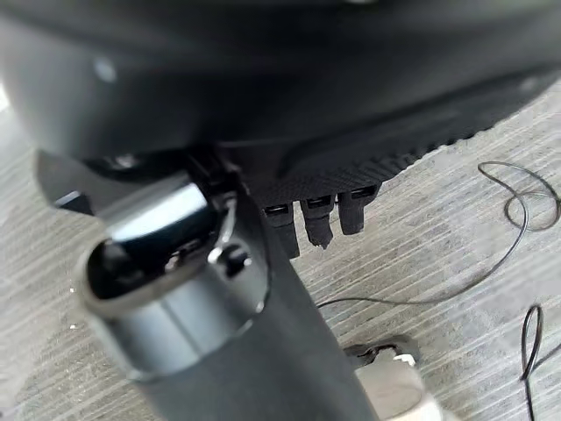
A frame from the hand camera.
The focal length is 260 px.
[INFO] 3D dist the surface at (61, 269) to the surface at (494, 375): 1096 mm
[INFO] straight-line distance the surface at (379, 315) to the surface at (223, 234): 577 mm
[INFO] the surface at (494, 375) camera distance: 485 mm
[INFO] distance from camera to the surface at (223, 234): 55 mm
